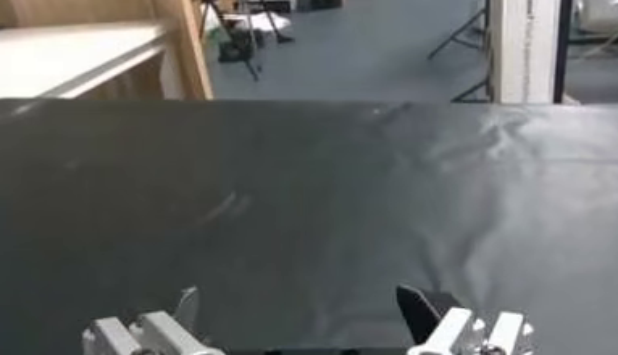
**Question:** For this image, is the camera closer to the surface at (389, 312) or not, when compared with the surface at (170, 276)? Format: JSON
**Answer:** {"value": true}

**Question:** What's the camera's distance to the surface at (384, 279)? (Unit: inches) Roughly is fine. Format: JSON
**Answer:** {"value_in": 17}

**Question:** Please give distance of the surface at (384, 279) from the surface at (170, 276). (Unit: inches) Roughly is fine. Format: JSON
**Answer:** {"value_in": 8}

